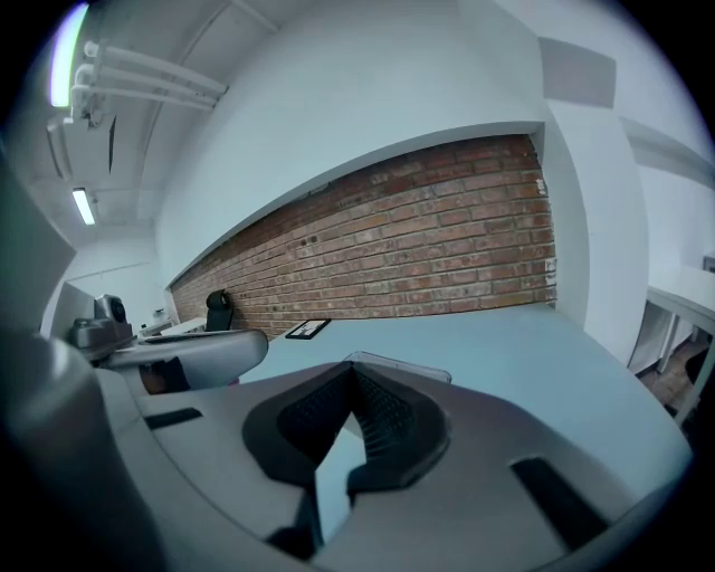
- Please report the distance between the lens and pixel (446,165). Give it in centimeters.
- 53.7 cm
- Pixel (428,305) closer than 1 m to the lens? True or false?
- true
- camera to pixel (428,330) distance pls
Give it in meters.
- 0.587 m
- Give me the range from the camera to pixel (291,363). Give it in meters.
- 0.549 m
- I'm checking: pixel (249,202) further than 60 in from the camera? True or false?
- false
